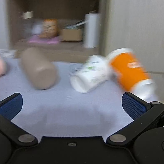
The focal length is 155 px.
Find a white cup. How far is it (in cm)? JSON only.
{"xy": [90, 74], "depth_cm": 35.0}
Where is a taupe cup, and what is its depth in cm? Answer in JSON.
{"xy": [39, 71], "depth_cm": 33.6}
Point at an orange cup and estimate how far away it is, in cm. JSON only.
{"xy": [130, 72], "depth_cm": 34.9}
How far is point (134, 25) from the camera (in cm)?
61.1
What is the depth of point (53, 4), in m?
0.938
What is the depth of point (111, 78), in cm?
42.6
